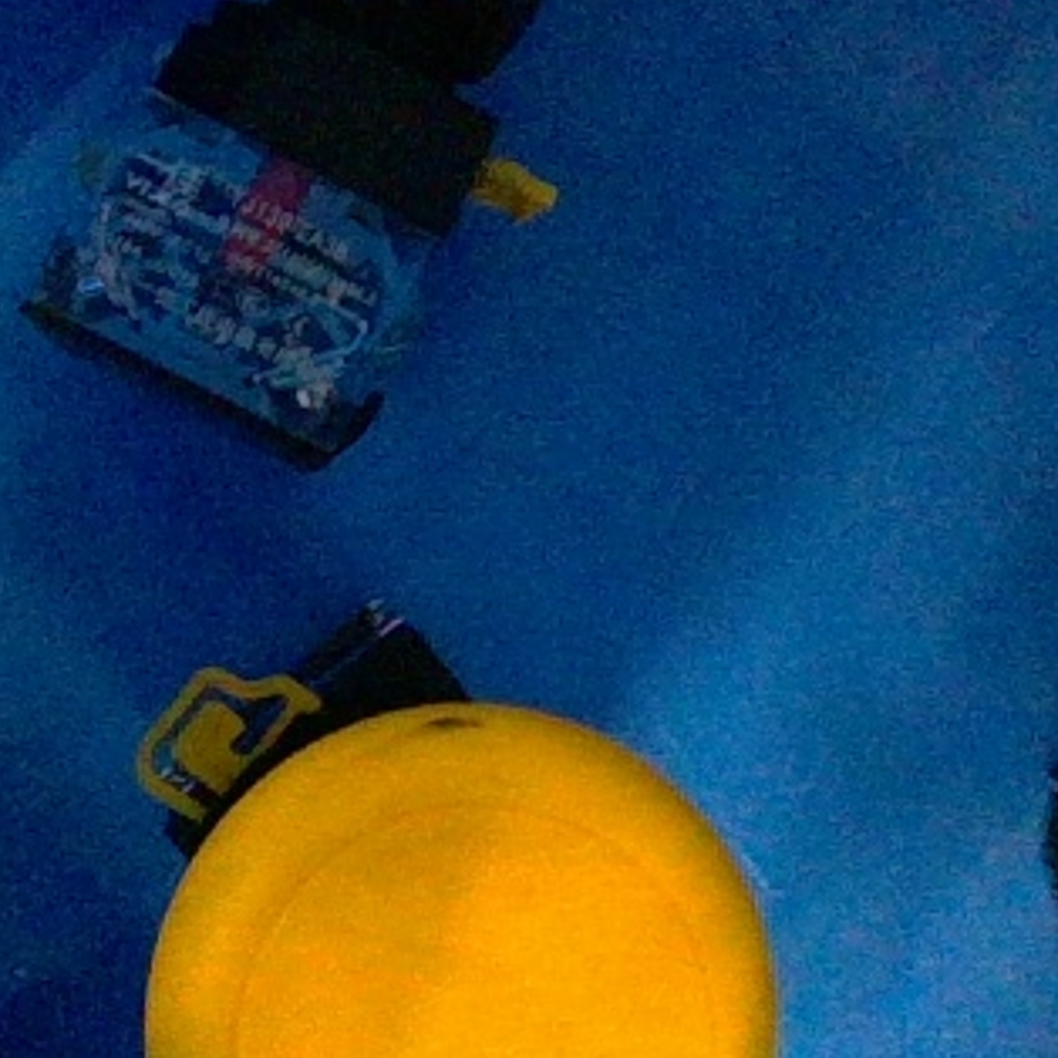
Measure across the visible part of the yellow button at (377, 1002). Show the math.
True size ≈ 3.8 cm
Opposite edges: (146, 1002), (776, 1002)
Size in pixels = 776 - 146 = 630 px
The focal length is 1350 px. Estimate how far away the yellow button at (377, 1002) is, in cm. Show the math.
Depth = focal length · true size / size in pixels = 1350 · 3.8 / 630 = 8.1 cm
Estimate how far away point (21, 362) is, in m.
0.153
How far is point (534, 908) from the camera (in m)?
0.077
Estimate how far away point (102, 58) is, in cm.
15.6
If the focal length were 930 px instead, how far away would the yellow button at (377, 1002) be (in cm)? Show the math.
Depth = focal length · true size / size in pixels = 930 · 3.8 / 630 = 5.6 cm
